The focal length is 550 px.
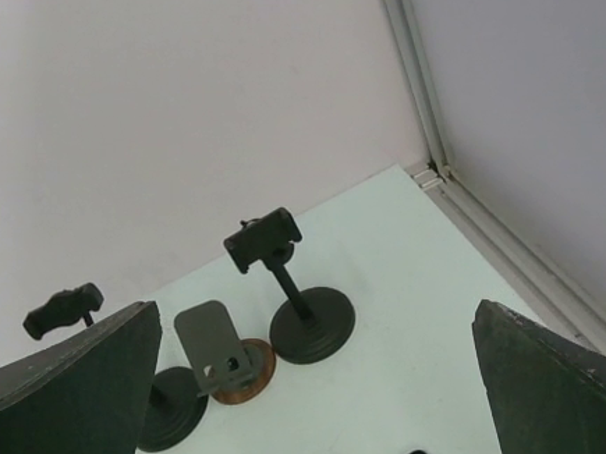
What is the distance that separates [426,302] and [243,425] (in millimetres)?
257

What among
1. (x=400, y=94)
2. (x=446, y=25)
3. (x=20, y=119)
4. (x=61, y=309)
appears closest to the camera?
(x=61, y=309)

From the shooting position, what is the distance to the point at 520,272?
2.127 feet

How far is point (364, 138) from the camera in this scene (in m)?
0.83

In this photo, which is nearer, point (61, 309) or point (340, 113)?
point (61, 309)

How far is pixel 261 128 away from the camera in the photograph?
777mm

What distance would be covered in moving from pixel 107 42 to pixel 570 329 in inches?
24.43

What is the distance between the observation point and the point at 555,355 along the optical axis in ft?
0.33

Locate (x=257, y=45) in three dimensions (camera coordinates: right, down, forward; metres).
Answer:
(-0.059, -0.233, 0.714)

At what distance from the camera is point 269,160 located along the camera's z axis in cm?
80.8

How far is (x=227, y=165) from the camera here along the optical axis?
2.597 feet

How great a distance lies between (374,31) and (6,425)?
2.437 ft

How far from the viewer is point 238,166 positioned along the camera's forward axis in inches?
31.42

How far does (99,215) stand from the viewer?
0.78 meters

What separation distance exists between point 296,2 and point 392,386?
19.00 inches

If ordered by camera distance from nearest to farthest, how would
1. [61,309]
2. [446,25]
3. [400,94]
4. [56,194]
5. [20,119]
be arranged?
[61,309]
[446,25]
[20,119]
[56,194]
[400,94]

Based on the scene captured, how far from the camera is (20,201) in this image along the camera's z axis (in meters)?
0.74

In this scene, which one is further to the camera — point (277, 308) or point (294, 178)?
point (294, 178)

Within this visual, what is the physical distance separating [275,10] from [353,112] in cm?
18.3

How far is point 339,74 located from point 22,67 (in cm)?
39.6

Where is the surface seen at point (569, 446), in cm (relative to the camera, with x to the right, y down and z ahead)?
(4.7, 3.9, 9.2)

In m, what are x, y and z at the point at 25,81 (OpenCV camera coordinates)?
(-0.329, -0.173, 0.662)

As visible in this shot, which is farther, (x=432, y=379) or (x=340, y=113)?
(x=340, y=113)
